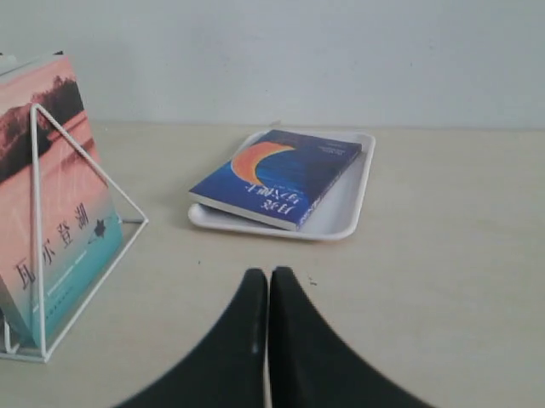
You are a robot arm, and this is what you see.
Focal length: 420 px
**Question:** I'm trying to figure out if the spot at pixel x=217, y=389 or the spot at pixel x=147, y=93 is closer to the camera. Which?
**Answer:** the spot at pixel x=217, y=389

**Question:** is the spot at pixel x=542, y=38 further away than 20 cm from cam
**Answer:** yep

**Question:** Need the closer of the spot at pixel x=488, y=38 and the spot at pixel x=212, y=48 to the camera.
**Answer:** the spot at pixel x=488, y=38

